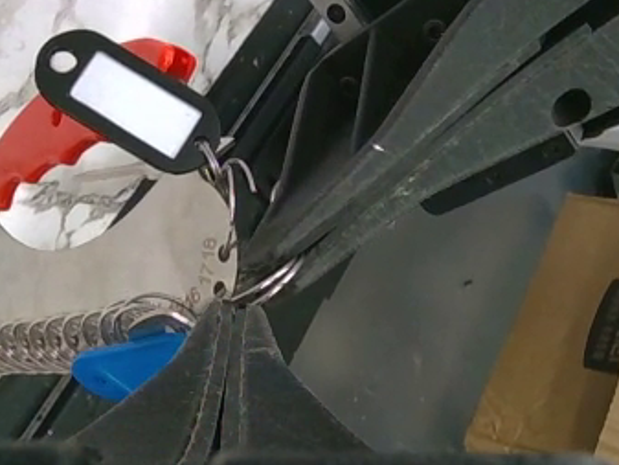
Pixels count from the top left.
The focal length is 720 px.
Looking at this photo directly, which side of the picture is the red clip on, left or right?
left
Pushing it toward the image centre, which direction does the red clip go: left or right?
right
